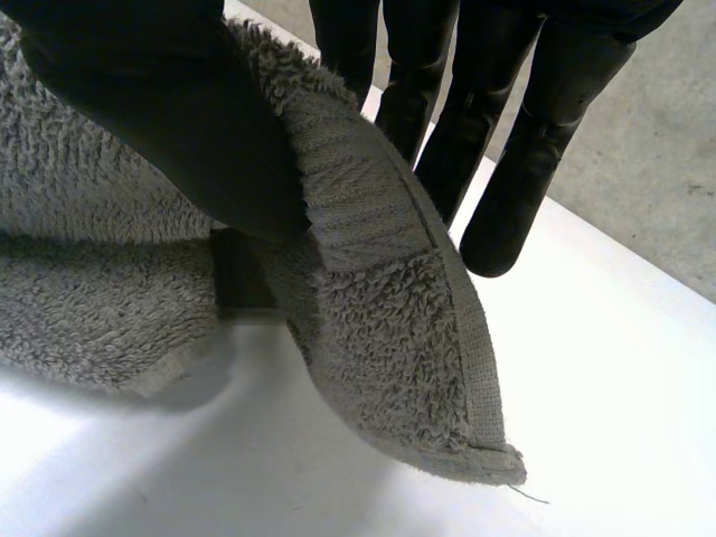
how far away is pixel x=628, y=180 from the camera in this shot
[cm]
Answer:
It's about 59.5 centimeters away.
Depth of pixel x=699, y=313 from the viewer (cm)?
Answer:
Around 54.9 centimeters.
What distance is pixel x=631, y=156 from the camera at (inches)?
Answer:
Roughly 23.0 inches.
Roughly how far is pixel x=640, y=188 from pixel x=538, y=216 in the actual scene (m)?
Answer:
I get 0.149 meters.
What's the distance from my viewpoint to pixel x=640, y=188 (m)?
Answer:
Approximately 0.590 meters.
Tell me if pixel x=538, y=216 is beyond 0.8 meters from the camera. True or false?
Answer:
false
